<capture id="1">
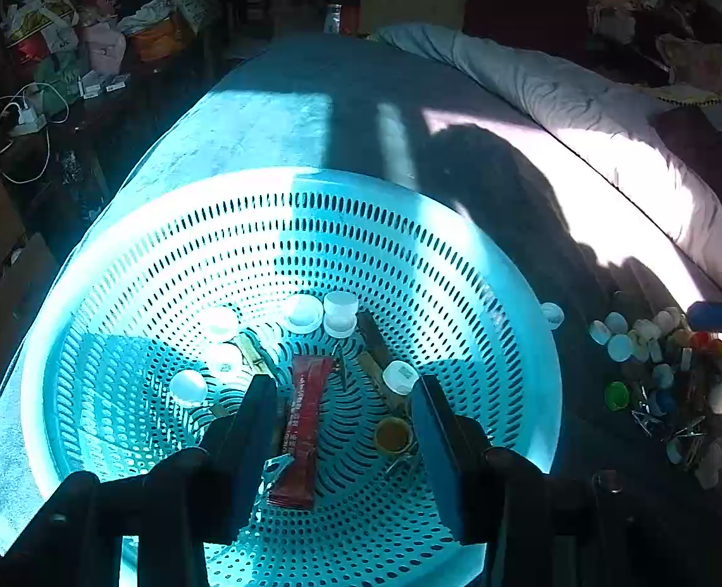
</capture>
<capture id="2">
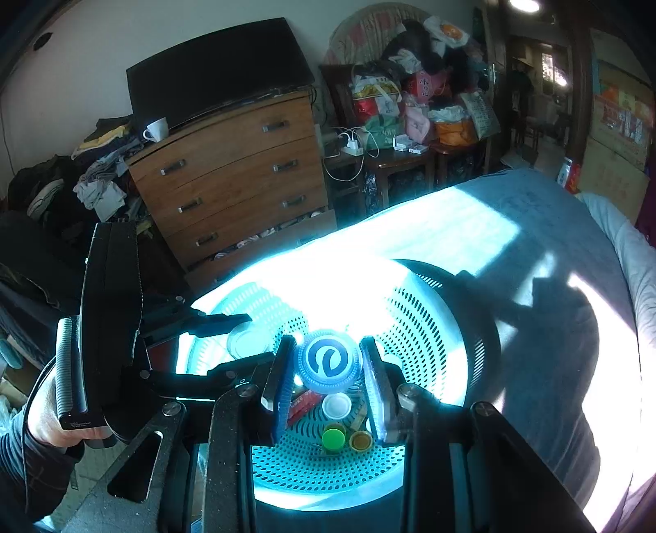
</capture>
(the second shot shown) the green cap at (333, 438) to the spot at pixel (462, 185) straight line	30.9 inches.
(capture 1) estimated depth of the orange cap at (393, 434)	11.1 inches.
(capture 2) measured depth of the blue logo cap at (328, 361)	4.4 inches.
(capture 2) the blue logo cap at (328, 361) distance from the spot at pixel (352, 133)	50.6 inches.
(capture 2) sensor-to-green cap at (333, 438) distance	10.5 inches.
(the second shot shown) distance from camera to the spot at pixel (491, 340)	13.9 inches.
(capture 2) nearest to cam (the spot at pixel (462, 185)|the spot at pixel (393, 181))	The spot at pixel (462, 185).
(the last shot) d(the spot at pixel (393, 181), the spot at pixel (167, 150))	42.6 inches.
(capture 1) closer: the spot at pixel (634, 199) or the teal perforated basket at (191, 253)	The teal perforated basket at (191, 253).
